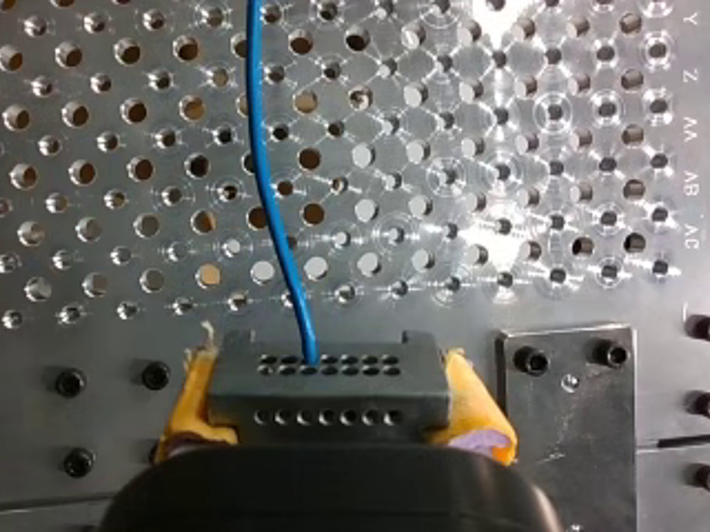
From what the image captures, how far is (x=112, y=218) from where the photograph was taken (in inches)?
9.24

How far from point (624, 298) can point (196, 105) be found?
0.176m

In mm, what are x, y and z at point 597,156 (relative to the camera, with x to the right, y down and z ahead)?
(90, -41, 255)

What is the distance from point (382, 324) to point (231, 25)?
120mm

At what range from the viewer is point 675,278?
0.264 meters

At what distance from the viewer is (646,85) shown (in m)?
0.255

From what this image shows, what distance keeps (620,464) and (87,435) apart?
7.97 inches

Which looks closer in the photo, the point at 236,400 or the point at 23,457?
the point at 236,400

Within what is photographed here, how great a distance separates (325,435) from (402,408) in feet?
0.044

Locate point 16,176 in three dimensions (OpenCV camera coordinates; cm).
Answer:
(-11.9, -3.2, 23.0)

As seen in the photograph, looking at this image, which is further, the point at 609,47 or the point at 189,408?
the point at 609,47

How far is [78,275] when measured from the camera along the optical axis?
23.5 cm

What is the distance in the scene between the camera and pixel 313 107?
0.242 meters

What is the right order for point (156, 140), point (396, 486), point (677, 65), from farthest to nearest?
point (677, 65)
point (156, 140)
point (396, 486)

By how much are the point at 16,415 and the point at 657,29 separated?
0.273 metres

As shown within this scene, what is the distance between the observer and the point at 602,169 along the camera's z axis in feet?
0.841

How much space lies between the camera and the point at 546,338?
0.836ft

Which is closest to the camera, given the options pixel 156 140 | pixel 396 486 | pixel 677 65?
pixel 396 486

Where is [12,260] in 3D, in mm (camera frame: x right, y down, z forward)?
(-122, -2, 233)

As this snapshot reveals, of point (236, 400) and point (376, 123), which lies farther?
point (376, 123)

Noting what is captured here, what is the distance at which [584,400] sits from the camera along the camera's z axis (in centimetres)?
25.8

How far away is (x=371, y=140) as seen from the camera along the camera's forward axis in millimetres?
244

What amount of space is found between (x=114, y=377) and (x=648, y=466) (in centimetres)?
21.0
